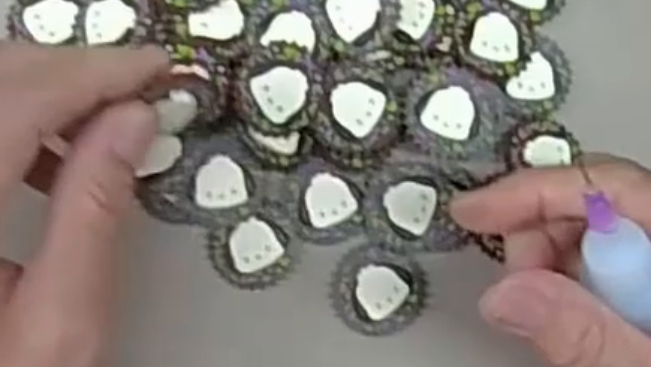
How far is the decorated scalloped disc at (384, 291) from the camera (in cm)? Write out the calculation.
Edges: (331, 291), (427, 291)
Actual size: about 3.1 cm
Size in the image = 427 - 331 = 96 px
Focal length: about 980 px
Distance from the camera = focal length * actual size / size in the image = 980 * 3.1 / 96 = 31.6 cm
